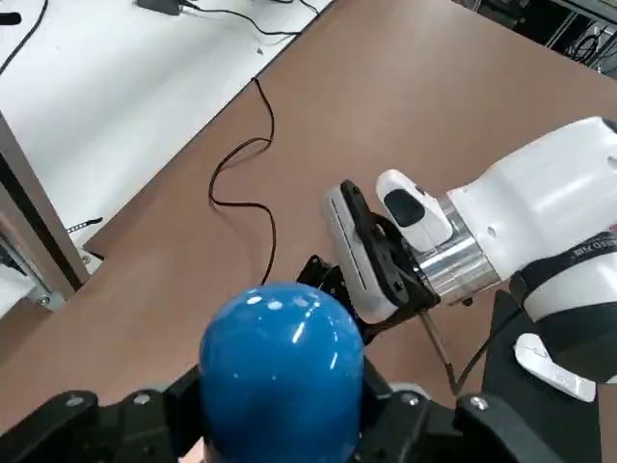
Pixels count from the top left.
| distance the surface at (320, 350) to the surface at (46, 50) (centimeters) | 78.5 |
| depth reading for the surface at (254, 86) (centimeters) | 70.5 |
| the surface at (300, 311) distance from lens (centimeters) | 11.5 |
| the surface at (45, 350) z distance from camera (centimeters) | 38.4 |
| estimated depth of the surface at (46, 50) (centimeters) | 64.0 |
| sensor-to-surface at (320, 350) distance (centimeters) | 11.0 |
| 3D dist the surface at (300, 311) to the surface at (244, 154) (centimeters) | 51.9 |
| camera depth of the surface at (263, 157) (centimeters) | 60.6 |
